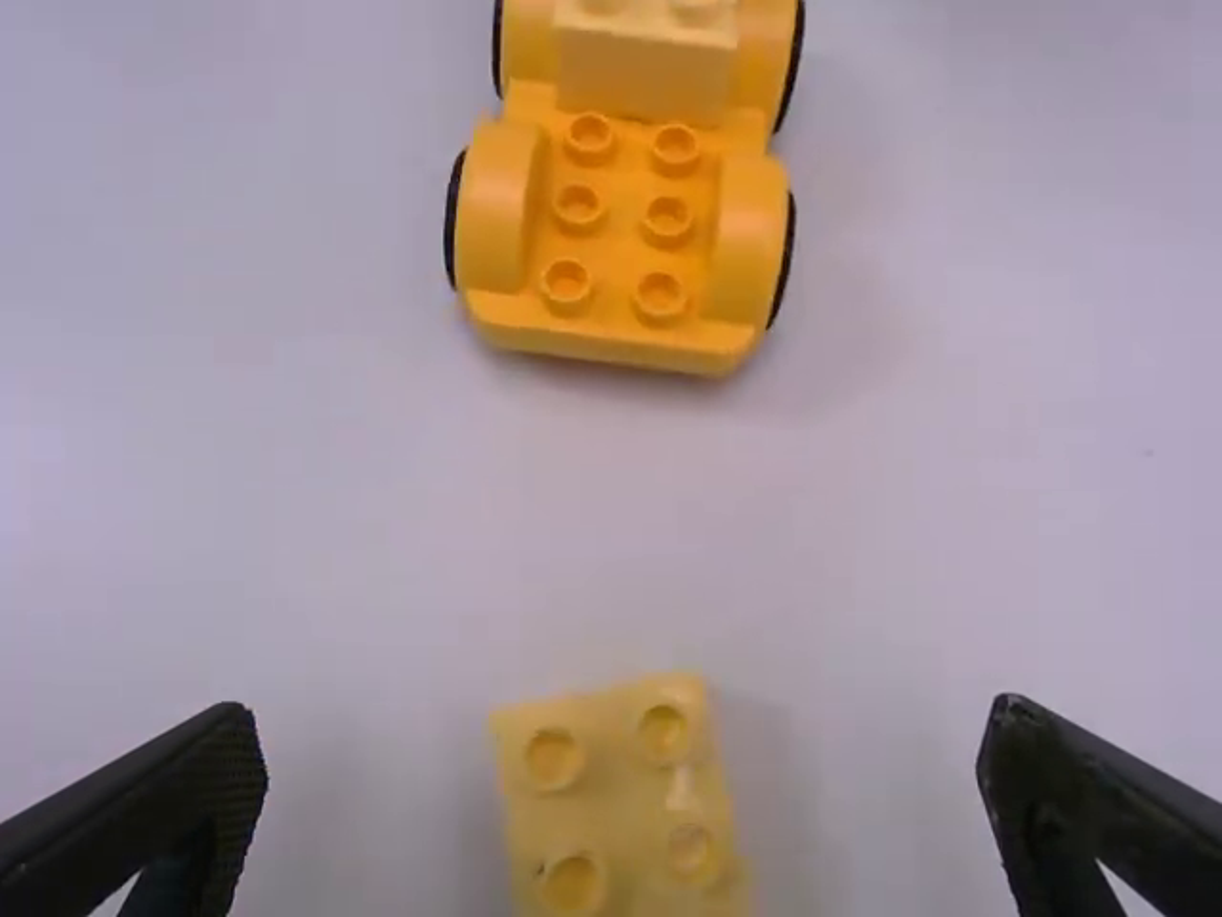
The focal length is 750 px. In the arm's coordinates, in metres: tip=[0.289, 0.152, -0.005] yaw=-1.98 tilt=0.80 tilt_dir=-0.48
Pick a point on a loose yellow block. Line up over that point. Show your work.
Loose yellow block: pixel (621, 805)
Where the gripper would land: (612, 741)
Error right in the image ≈ 0.001 m
Error up in the image ≈ -0.008 m
Image right, in the arm's axes = (cos(yaw), sin(yaw)) = (cos(-1.98), sin(-1.98)) = (-0.398, -0.917)
Image up, in the arm's axes = (-sin(yaw), cos(yaw)) = (0.917, -0.398)
Move = error right · image right + error up · image up = 0.001 · (-0.398, -0.917) + (-0.008) · (0.917, -0.398) = (-0.008, 0.002) m
Goal = tip + move = (0.289, 0.152) + (-0.008, 0.002) = (0.281, 0.154) m
Length of the move = √((-0.008)² + 0.002²) = 0.008 m
Lined up before the move (within 0.02 m)? 0.008 < 0.02, so yes
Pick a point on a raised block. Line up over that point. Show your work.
Raised block: pixel (650, 65)
Where the gripper would land: (612, 741)
Error right in the image ≈ 0.007 m
Error up in the image ≈ 0.113 m
Image right, in the arm's axes = (cos(yaw), sin(yaw)) = (cos(-1.98), sin(-1.98)) = (-0.398, -0.917)
Image up, in the arm's axes = (-sin(yaw), cos(yaw)) = (0.917, -0.398)
Move = error right · image right + error up · image up = 0.007 · (-0.398, -0.917) + 0.113 · (0.917, -0.398) = (0.101, -0.051) m
Goal = tip + move = (0.289, 0.152) + (0.101, -0.051) = (0.390, 0.101) m
Length of the move = √(0.101² + (-0.051)²) = 0.113 m
Lined up before the move (within 0.02 m)? 0.113 ≥ 0.02, so no
